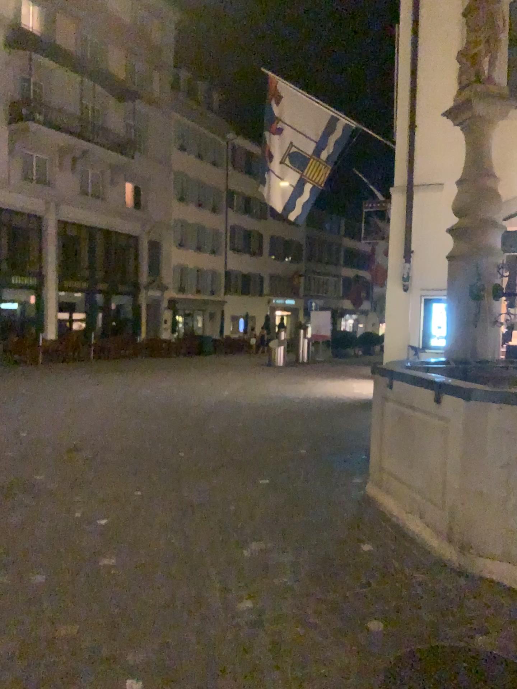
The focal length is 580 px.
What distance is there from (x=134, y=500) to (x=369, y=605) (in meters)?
2.19

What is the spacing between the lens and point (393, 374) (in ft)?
14.9

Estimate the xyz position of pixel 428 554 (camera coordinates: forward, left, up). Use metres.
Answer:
(3.69, -1.09, -1.39)

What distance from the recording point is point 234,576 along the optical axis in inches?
137

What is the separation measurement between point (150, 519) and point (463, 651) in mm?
2380

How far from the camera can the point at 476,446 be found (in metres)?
3.44

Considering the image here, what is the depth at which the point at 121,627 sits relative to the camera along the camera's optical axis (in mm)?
2920

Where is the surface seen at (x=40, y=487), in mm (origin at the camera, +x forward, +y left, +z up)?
(4789, 1796, -1244)

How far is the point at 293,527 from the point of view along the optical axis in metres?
4.14

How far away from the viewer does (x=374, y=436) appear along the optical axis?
4816mm

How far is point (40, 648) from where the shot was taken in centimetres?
269

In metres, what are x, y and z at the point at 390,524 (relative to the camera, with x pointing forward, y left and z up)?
(4.18, -0.96, -1.36)

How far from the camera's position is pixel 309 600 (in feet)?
10.5

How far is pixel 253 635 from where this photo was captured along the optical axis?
114 inches

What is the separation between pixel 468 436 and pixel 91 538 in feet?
8.50
